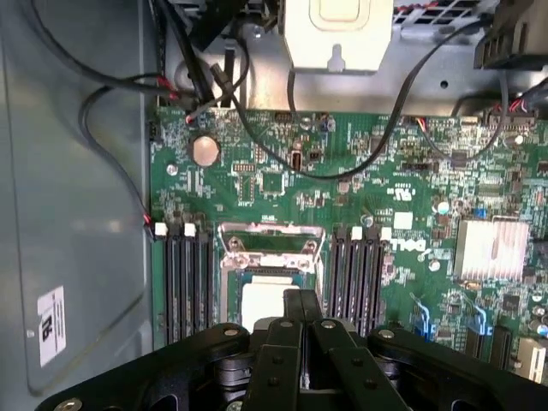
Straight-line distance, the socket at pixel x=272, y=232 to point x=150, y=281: 100 millimeters.
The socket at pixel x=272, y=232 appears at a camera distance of 249 millimeters.
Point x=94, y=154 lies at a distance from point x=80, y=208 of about 30 millimeters.
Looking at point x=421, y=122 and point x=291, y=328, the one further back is point x=421, y=122.
